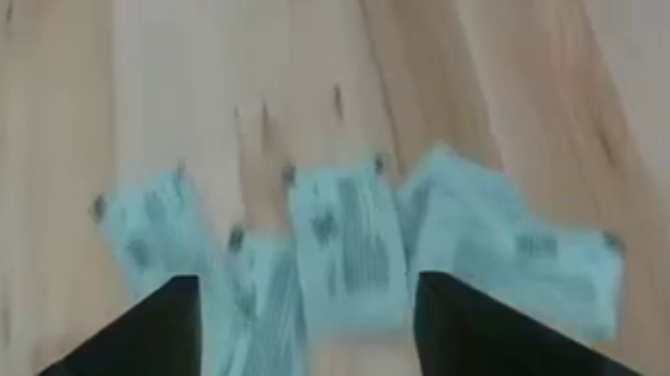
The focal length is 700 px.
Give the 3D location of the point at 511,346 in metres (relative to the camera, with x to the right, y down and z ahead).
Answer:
(0.019, 0.018, 0.081)

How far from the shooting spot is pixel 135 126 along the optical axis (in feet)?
0.814

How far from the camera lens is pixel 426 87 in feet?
0.826

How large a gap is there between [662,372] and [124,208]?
17.2cm

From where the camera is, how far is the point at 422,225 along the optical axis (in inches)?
8.89

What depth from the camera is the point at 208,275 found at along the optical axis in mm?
222

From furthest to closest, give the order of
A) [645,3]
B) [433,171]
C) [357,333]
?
[645,3] → [433,171] → [357,333]

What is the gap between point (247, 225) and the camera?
0.230m

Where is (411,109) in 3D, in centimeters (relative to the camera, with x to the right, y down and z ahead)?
(2.6, -2.7, 24.8)

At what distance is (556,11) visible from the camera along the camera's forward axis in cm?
26.4

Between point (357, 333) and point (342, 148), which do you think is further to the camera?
point (342, 148)

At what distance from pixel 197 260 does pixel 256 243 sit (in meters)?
0.020

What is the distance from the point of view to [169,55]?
0.857ft

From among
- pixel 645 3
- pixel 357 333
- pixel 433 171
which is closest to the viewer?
pixel 357 333

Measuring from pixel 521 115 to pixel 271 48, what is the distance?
0.302ft

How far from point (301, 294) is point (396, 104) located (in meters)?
0.076

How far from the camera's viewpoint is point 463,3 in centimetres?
26.7

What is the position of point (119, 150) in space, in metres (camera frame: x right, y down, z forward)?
(-0.077, -0.014, 0.244)

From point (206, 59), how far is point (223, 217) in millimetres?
66

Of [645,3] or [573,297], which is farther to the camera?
[645,3]

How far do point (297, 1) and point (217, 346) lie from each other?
13.5 centimetres

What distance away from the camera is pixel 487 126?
24.5cm
